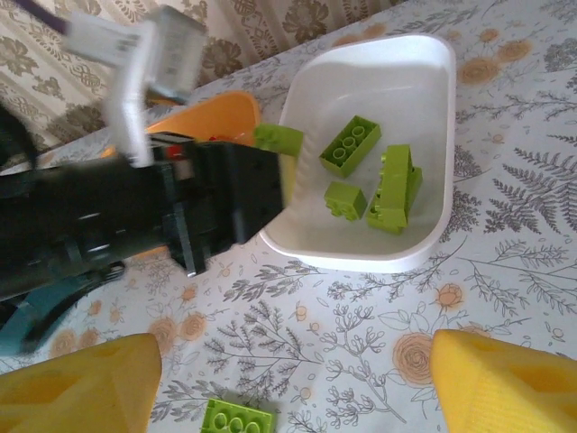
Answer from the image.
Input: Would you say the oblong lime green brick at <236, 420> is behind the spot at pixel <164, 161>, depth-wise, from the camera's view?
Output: yep
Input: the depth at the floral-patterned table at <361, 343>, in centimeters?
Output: around 29.5 centimeters
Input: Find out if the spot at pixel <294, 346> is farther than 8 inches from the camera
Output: yep
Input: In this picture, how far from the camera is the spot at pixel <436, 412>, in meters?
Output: around 0.253 meters
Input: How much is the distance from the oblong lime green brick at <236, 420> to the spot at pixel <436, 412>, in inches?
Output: around 6.3 inches
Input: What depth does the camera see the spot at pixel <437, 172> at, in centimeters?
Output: around 33.7 centimeters
